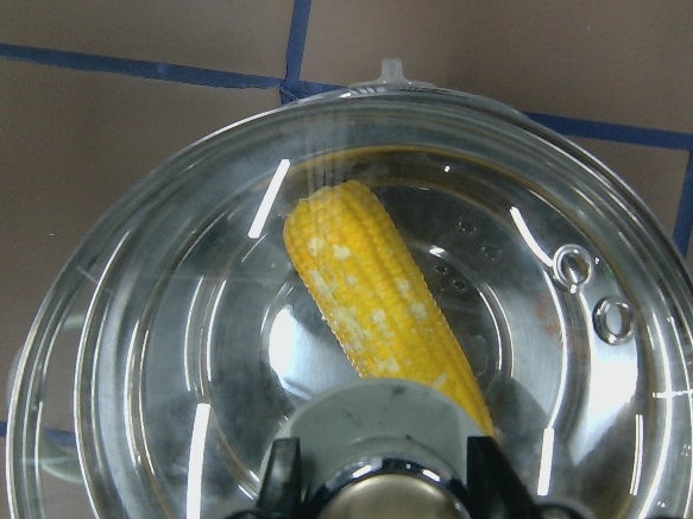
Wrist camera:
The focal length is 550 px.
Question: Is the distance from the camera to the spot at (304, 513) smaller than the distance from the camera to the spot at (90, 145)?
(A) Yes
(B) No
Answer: A

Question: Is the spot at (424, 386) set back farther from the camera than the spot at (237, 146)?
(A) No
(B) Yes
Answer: A

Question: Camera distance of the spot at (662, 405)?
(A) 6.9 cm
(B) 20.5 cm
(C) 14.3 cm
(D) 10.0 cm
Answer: B

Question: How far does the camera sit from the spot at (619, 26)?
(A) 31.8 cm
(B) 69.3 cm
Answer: A

